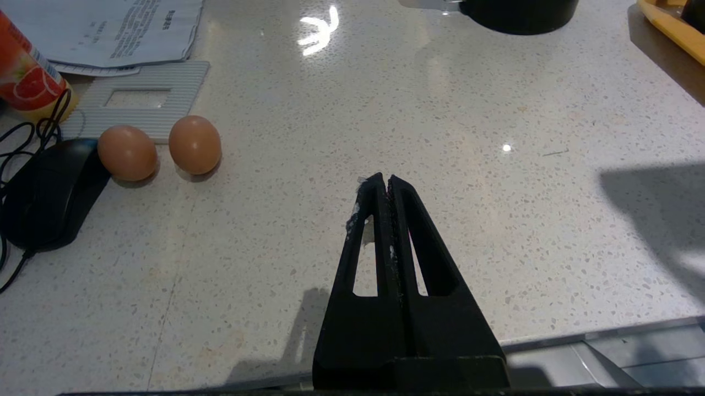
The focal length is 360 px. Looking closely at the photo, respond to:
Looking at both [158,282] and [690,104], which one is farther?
[690,104]

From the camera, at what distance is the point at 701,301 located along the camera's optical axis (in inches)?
9.62

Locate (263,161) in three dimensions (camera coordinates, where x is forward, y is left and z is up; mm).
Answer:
(336, 86, 39)

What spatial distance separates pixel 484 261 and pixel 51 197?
361mm

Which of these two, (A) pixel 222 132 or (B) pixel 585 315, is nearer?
(B) pixel 585 315

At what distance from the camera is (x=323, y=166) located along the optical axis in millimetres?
327

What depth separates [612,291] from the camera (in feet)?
0.82

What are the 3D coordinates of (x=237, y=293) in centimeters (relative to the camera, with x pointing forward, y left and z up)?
(26.8, 8.8, -6.9)

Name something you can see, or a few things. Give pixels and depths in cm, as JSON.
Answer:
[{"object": "computer mouse", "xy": [49, 192], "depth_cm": 30.0}]

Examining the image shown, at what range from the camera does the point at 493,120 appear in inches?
13.56

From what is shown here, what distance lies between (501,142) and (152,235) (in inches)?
12.67

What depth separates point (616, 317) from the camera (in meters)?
0.24

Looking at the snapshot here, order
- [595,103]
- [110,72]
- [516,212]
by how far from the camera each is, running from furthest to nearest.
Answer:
[110,72] > [595,103] > [516,212]

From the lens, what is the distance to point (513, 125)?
340mm

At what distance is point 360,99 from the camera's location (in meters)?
0.37

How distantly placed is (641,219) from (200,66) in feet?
1.54

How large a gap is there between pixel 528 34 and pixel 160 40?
0.46m

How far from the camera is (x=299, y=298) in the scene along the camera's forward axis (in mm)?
263
